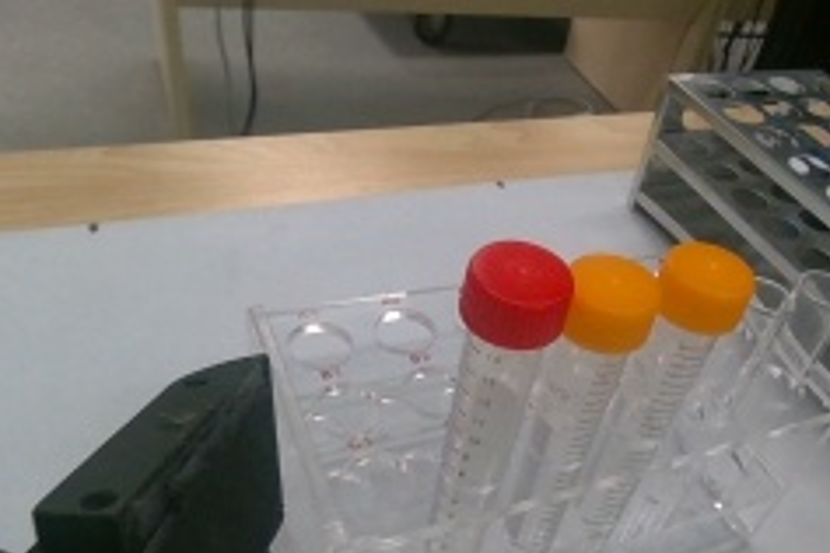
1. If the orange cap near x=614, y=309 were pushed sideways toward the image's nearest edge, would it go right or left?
right
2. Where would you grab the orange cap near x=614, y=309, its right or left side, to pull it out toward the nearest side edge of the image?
right
